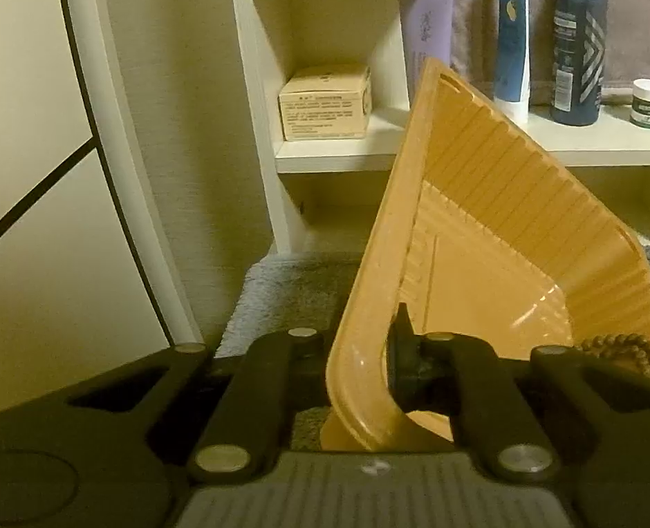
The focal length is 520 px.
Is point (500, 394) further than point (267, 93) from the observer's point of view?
No

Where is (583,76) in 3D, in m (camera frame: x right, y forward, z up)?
(0.193, 0.332, 0.137)

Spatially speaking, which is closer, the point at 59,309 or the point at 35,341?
the point at 35,341

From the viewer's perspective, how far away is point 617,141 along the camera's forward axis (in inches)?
13.16

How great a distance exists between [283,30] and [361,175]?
151 mm

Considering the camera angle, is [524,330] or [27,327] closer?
[524,330]

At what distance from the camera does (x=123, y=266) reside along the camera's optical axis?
48.8cm

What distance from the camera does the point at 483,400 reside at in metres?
0.077

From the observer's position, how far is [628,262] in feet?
1.048

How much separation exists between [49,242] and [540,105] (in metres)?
0.423

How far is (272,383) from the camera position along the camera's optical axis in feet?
0.280

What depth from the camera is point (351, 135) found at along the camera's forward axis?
37.5cm

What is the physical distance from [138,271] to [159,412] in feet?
1.561

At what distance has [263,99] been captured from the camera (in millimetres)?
347

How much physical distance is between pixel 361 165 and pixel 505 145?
0.107m

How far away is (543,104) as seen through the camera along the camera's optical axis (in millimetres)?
381

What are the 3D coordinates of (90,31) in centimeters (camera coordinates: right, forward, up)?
(-20.8, 37.8, 19.0)

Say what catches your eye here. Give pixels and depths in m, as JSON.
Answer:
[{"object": "orange tray", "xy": [499, 232], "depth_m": 0.340}, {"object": "shelf stand smooth bottles", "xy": [579, 32], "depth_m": 0.314}]
